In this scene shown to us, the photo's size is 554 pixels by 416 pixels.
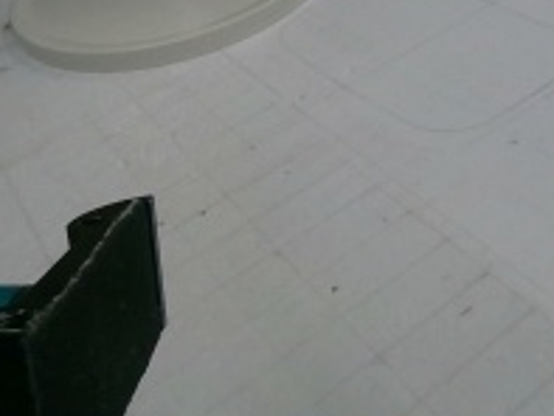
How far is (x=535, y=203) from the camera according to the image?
21.6cm

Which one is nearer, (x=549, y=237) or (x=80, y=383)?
(x=80, y=383)

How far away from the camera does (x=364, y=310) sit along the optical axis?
20.0cm

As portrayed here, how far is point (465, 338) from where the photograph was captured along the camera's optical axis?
7.28 inches

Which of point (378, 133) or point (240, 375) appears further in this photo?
point (378, 133)

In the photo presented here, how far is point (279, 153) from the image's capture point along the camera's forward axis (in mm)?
266

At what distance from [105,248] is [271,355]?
0.12 m

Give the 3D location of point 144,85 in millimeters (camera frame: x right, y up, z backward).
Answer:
(-69, 64, -327)

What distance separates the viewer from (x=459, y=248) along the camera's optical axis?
0.21m

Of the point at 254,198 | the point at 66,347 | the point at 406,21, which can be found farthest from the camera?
the point at 406,21

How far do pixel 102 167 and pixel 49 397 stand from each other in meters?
0.23

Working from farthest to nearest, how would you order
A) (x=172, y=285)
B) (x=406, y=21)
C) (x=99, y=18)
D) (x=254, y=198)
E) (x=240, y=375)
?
(x=99, y=18) > (x=406, y=21) > (x=254, y=198) > (x=172, y=285) > (x=240, y=375)

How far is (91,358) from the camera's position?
0.08m

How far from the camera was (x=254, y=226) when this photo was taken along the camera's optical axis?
238mm

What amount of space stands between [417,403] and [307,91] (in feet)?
0.54

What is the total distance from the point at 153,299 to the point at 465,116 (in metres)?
0.19

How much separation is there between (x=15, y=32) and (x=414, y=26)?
0.783ft

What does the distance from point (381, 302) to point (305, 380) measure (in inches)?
1.44

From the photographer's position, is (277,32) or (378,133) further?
(277,32)

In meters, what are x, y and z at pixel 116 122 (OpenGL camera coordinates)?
(-0.078, 0.042, -0.308)

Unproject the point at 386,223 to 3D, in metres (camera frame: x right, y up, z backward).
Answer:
(0.041, -0.006, -0.225)

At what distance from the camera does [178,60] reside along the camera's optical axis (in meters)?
0.34

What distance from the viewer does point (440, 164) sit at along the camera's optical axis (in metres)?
0.24
